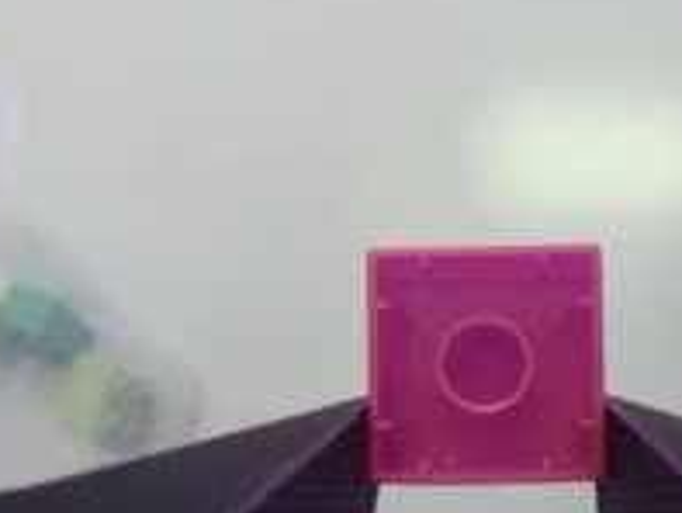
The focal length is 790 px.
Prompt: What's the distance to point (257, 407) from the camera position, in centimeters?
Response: 30.8 cm

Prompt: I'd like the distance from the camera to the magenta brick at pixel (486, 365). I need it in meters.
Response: 0.108 m

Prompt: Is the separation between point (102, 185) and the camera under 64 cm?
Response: Yep

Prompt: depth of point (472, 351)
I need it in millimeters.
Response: 109 mm

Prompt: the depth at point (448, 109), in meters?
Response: 0.333 m

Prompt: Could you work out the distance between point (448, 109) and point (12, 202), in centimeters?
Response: 23.8 cm

